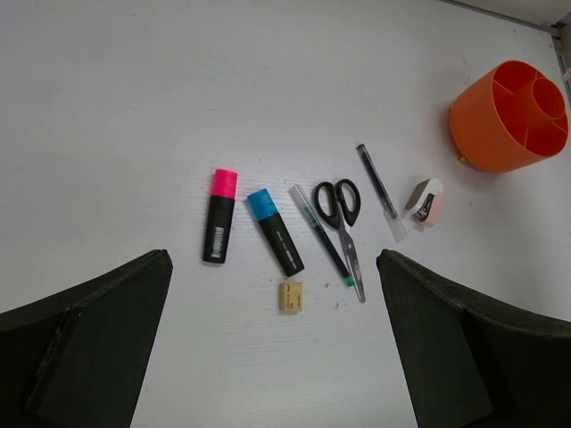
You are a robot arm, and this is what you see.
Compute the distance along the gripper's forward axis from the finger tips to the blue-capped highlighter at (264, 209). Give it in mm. approximately 176mm
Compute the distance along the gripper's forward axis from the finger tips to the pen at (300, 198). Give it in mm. approximately 208mm
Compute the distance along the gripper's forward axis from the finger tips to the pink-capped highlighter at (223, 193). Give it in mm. approximately 182mm
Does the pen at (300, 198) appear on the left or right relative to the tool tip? right
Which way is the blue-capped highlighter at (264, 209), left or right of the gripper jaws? left
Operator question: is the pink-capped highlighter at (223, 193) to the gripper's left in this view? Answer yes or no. yes
